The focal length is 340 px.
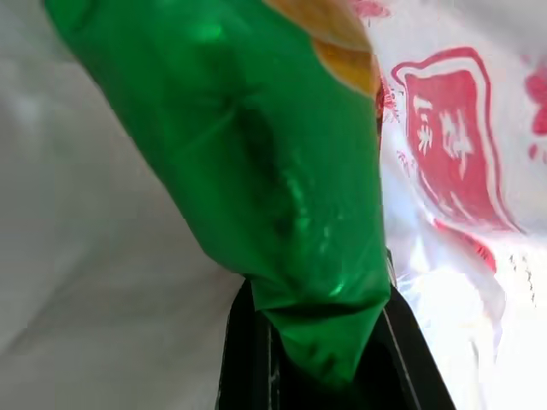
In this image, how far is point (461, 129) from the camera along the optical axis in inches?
6.87

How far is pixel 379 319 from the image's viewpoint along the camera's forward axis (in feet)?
0.21

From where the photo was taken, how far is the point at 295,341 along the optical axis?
59 millimetres

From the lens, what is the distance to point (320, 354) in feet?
0.19

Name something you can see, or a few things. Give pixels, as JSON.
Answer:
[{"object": "glossy green snack packet", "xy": [273, 170]}]

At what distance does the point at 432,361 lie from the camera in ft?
0.20

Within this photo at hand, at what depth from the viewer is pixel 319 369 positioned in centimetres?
5.9
